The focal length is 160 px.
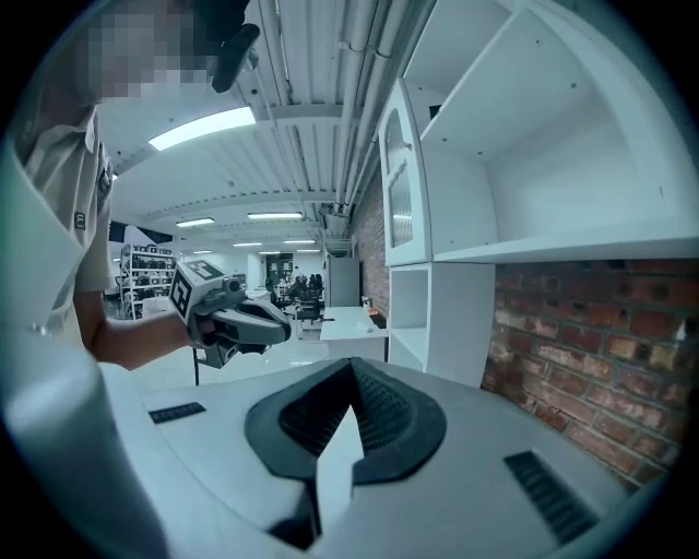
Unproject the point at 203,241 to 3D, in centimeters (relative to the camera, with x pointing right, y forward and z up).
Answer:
(-412.5, 358.2, 100.7)

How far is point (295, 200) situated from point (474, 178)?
326.4cm

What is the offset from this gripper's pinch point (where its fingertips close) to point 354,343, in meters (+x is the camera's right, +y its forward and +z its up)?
(0.021, 1.132, -0.460)

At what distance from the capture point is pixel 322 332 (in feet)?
4.50

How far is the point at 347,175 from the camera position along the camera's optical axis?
2021mm

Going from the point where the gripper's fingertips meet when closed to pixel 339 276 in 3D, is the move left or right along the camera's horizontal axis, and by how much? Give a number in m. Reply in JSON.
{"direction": "left", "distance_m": 0.210}

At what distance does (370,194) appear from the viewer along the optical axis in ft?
6.90

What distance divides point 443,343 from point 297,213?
138.59 inches

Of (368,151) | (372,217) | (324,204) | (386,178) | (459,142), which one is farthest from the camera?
(324,204)

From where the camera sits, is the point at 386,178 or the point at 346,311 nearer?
the point at 386,178

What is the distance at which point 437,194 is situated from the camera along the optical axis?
1.166ft

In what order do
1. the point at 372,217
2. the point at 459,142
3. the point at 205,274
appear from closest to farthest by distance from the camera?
the point at 205,274 → the point at 459,142 → the point at 372,217

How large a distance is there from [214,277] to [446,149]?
1.978ft

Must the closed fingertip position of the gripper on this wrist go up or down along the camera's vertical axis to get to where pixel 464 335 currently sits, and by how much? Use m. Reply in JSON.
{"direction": "down", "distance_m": 0.101}

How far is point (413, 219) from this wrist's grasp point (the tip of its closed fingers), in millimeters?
398

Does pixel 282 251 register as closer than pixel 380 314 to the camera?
No

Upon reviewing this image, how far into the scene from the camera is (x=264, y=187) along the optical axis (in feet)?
8.74

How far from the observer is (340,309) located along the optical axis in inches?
89.55

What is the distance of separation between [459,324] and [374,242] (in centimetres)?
172.7

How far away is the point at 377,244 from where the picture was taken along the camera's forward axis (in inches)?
74.49

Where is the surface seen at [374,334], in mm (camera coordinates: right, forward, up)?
(175, 1298, -463)

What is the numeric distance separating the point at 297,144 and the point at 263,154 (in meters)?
0.50

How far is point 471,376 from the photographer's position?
1.278 feet

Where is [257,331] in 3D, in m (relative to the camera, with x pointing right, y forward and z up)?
(-0.118, 0.182, -0.066)

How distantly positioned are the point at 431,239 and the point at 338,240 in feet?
10.83

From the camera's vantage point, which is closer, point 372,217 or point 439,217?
point 439,217

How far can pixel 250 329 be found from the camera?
180 mm
